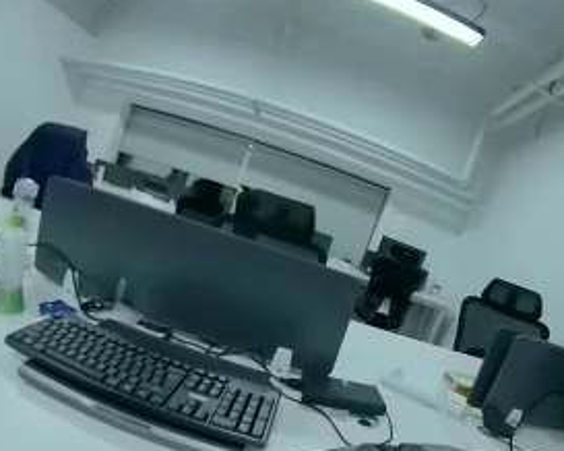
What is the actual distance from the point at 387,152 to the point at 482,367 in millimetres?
2751

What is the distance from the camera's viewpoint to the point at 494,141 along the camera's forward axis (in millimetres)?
3245

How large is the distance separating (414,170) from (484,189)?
1044 mm

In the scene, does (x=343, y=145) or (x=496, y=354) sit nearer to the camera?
(x=496, y=354)

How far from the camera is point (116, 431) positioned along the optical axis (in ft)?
1.190

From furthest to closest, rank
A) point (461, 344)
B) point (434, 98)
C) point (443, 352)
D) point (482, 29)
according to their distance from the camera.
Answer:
point (434, 98), point (482, 29), point (461, 344), point (443, 352)

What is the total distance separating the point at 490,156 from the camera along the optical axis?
3.252 meters

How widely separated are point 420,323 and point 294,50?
11.664 ft

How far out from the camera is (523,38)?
6.900 feet

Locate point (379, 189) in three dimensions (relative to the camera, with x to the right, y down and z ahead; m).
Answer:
(1.156, -0.471, 3.719)

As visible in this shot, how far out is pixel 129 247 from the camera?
70.8 centimetres

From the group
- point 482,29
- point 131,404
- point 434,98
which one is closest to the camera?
point 131,404

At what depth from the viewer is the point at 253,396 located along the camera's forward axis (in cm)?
45.8

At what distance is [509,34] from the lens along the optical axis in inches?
85.54

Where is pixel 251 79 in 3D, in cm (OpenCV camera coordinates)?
(-41.3, -169.4, 372.1)

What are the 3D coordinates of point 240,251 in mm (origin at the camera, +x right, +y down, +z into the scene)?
(-86, 52, 664)

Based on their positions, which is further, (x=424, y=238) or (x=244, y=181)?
(x=244, y=181)

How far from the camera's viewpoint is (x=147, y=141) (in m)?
4.184

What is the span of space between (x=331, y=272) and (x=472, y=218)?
3529 mm

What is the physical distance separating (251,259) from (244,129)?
11.481 ft

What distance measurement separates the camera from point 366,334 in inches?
43.46

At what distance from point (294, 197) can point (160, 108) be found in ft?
6.756

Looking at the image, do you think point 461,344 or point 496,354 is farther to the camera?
point 461,344
